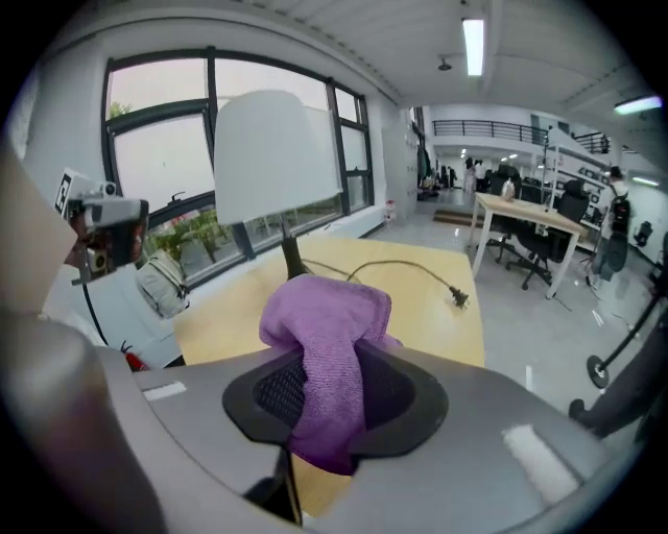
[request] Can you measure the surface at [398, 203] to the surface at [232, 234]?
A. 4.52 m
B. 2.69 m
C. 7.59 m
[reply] B
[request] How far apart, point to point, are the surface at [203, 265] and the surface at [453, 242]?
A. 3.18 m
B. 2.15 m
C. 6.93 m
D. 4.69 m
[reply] A
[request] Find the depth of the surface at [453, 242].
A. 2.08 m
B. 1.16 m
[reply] A
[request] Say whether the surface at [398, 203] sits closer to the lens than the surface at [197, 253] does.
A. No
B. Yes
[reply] A
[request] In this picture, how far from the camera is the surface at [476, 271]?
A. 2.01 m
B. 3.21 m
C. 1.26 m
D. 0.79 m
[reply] C
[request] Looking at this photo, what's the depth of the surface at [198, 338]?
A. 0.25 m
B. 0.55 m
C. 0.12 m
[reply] A
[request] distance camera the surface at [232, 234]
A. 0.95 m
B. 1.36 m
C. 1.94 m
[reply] B
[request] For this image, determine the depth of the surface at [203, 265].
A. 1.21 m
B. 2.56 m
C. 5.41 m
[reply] A
